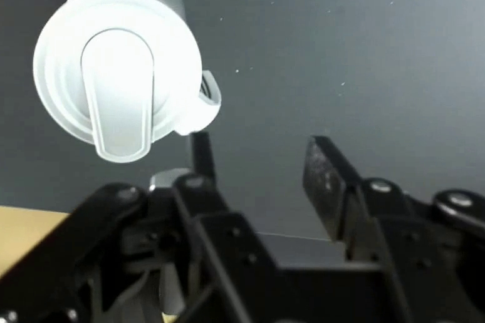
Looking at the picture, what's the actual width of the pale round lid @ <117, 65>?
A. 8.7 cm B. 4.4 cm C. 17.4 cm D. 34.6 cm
A.

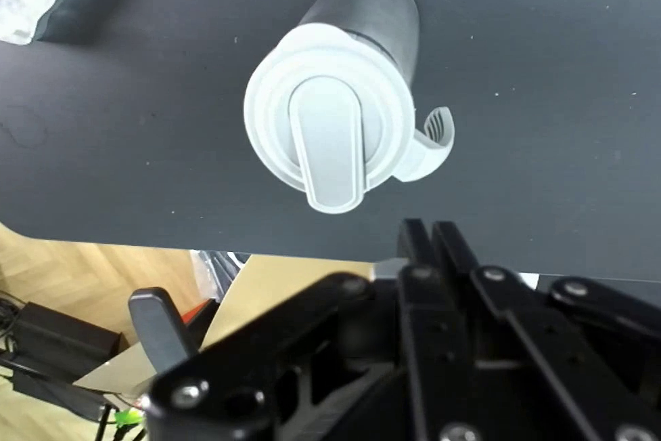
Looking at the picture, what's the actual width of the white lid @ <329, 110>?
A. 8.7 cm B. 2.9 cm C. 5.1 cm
A.

